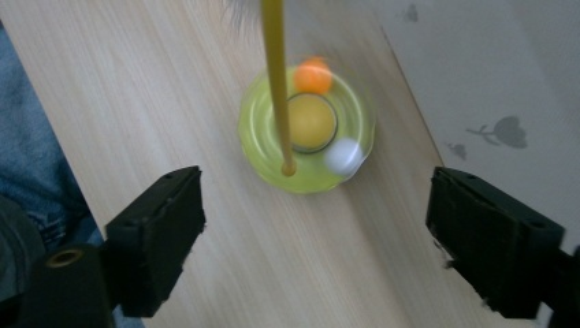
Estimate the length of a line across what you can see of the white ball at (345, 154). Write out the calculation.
Actual size ≈ 2.1 cm
Edge pixels: (333, 172), (354, 141)
Size in the image = √((354 - 333)² + (172 - 141)²) = 37 px
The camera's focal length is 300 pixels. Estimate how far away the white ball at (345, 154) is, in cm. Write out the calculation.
Depth = focal length · actual size / size in the image = 300 · 2.1 / 37 = 17.0 cm
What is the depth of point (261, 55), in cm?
23.7
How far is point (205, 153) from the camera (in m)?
0.232
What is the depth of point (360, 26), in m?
0.239
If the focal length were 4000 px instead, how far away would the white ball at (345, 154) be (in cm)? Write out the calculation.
Depth = focal length · actual size / size in the image = 4000 · 2.1 / 37 = 227.0 cm
